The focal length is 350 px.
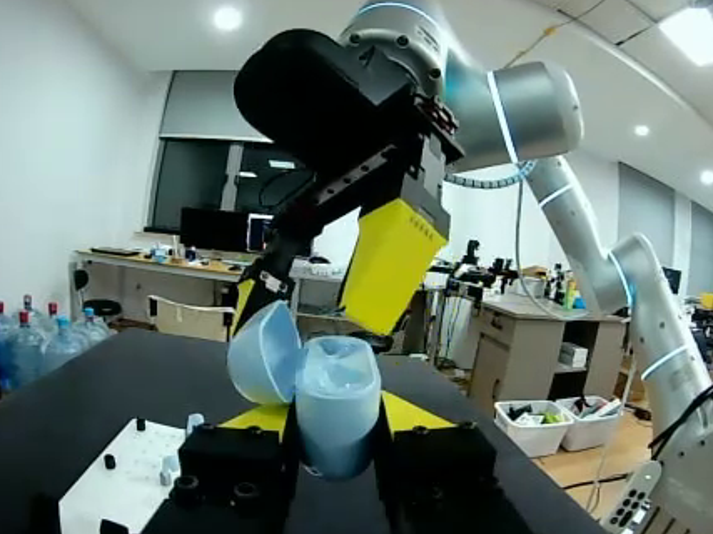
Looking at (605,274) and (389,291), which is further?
(605,274)

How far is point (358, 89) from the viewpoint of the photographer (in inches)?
6.26

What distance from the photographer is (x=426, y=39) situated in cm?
22.0

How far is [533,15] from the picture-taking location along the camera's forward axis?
1.469m

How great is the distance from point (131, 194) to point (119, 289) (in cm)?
89.7

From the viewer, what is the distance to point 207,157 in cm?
296.6

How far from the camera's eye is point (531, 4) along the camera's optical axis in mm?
1393

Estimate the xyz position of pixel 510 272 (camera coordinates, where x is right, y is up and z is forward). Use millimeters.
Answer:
(955, -38, 2040)

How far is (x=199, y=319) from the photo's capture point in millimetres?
1414

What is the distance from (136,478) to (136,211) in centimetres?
322.2

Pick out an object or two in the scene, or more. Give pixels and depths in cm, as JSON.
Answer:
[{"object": "case", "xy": [336, 414], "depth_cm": 10.4}]

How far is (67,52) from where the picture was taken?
1440mm

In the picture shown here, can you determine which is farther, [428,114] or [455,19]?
[455,19]

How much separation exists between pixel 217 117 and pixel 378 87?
127.97 inches

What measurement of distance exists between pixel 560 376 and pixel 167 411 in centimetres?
231.0

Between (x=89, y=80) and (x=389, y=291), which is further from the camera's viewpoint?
(x=89, y=80)

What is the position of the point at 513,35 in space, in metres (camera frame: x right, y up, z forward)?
(1.034, 1.470, 1.736)

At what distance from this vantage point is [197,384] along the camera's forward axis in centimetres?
47.3
